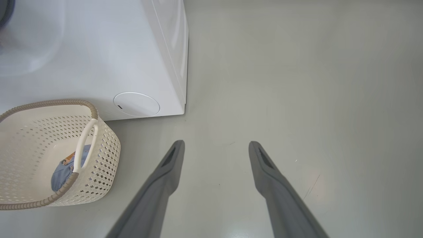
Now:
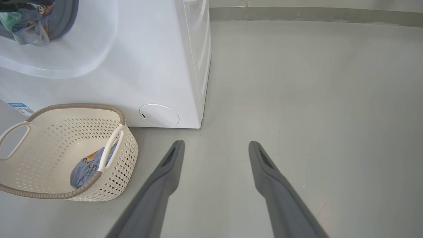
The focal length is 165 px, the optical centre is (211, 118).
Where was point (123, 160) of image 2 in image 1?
[103, 157]
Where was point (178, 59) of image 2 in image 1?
[144, 35]
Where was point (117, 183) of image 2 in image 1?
[100, 182]
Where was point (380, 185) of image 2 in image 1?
[371, 150]
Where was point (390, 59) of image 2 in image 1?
[373, 22]
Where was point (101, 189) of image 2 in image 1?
[83, 191]
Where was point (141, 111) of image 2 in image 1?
[116, 102]
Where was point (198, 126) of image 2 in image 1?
[182, 112]
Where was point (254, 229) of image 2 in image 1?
[250, 209]
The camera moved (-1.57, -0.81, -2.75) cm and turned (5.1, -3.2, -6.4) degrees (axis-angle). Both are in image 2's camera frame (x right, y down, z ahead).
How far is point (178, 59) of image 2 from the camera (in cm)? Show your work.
Match in image 1: (144, 35)
Lens distortion: small
With the camera's turn undone = (144, 35) rotated by (-5.1, 3.2, 6.4) degrees = (165, 48)
Parallax in x = 165 - 178 = -13 px
Pixels from centre = 165 - 211 = -46 px
Depth = (focal length · move right - pixels from centre · move ahead) / parallax = (165 · (-1.57) - (-46) · (-2.75)) / (-13) = (-259.05 - 126.5) / (-13) = -385.55 / (-13) = 29.7 cm
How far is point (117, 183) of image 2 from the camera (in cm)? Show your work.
Match in image 1: (100, 182)
Lens distortion: small
With the camera's turn undone = (100, 182) rotated by (-5.1, 3.2, 6.4) degrees = (102, 184)
Parallax in x = 102 - 117 = -15 px
Pixels from centre = 102 - 211 = -109 px
Depth = (focal length · move right - pixels from centre · move ahead) / parallax = (165 · (-1.57) - (-109) · (-2.75)) / (-15) = (-259.05 - 299.75) / (-15) = -558.8 / (-15) = 37.3 cm
